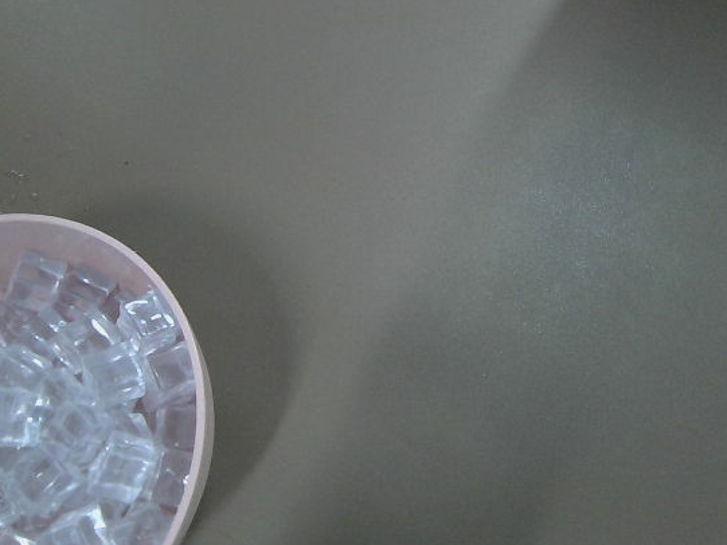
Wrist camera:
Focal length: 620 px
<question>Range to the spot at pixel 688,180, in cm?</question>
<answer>Depth: 37.5 cm.</answer>
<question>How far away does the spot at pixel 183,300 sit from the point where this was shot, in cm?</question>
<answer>It's roughly 38.0 cm from the lens.</answer>
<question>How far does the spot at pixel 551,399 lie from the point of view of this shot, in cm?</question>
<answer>The depth is 34.2 cm.</answer>
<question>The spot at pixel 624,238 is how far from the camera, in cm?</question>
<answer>I'd estimate 36.7 cm.</answer>
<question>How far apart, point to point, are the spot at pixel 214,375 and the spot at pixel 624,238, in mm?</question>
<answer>I'd say 255 mm.</answer>
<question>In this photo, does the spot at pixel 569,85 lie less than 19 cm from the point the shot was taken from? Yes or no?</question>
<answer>No</answer>
